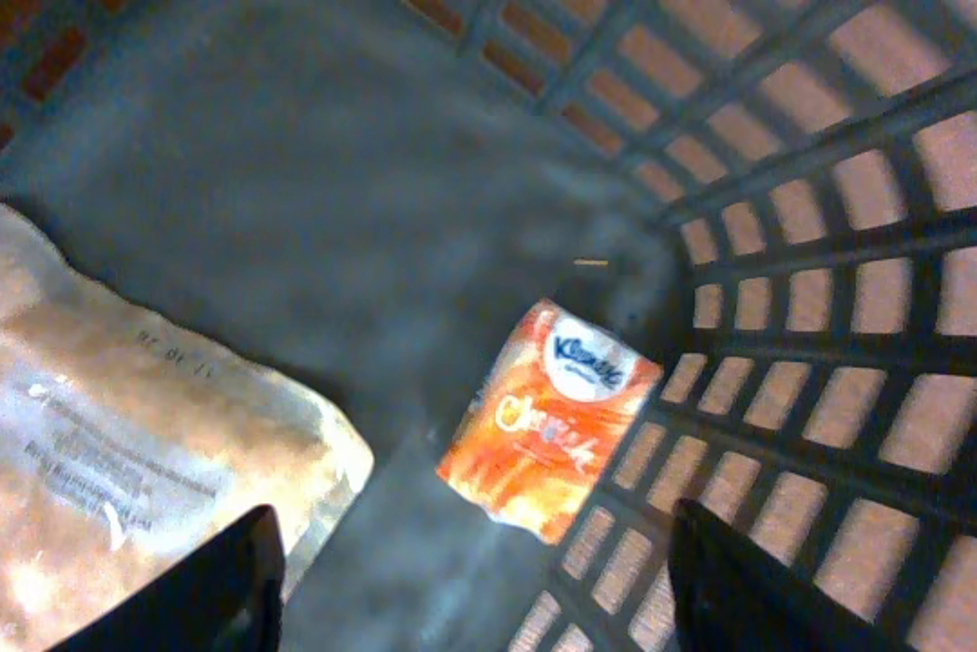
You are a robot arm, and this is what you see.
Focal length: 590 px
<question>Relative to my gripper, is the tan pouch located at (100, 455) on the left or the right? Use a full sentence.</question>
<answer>From the hand's current position, the tan pouch located at (100, 455) is to the left.</answer>
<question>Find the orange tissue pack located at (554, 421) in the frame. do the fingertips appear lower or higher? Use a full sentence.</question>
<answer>The fingertips are lower in the frame.</answer>
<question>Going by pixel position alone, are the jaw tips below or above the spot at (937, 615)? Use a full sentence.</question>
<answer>In the photo, the jaw tips are above the spot at (937, 615).</answer>
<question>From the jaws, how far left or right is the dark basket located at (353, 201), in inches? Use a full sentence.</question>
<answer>In the left-right direction, the dark basket located at (353, 201) is displaced from the claw by 1.8 inches to the left.</answer>
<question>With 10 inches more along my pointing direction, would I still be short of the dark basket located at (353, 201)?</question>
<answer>nope</answer>
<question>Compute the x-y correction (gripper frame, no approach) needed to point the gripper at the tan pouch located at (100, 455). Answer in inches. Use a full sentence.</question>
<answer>The alignment correction needed for the tan pouch located at (100, 455) in the gripper's frame is 4.7 inches to the left and 1.8 inches down.</answer>
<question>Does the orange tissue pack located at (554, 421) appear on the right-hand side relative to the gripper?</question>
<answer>yep</answer>
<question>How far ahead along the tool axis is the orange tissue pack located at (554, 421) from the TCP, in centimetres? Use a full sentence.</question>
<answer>Along the tool axis, the orange tissue pack located at (554, 421) sits beyond the tool tip by 10.1 centimetres.</answer>
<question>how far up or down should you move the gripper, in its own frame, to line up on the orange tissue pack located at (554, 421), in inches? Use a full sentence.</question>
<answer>The up/down move of the end effector in its own frame that lines it up with the orange tissue pack located at (554, 421) is 1.9 inches down.</answer>
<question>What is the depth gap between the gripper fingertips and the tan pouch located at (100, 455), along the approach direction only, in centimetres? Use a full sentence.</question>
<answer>Counting only the direction the gripper points, the tan pouch located at (100, 455) is ahead of the jaw tips by 7.6 centimetres.</answer>
